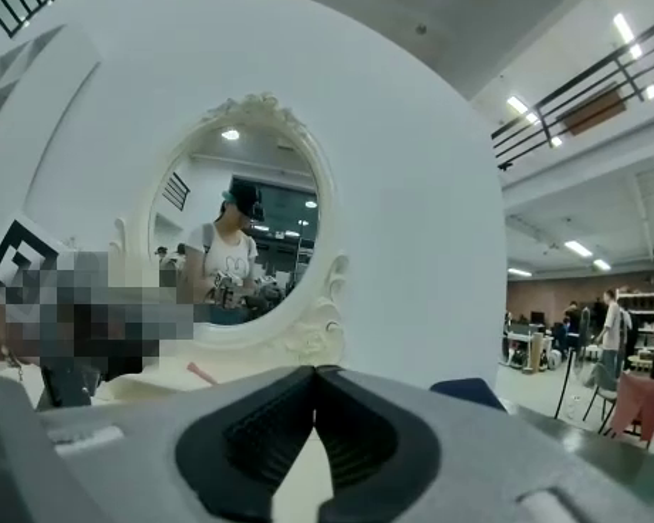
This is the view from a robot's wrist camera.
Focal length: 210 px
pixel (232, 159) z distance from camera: 22.4 inches.
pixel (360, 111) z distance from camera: 25.5 inches.
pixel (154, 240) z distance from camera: 19.1 inches.
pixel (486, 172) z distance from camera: 32.5 inches.
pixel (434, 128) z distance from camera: 29.6 inches.
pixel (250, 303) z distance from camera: 21.1 inches.
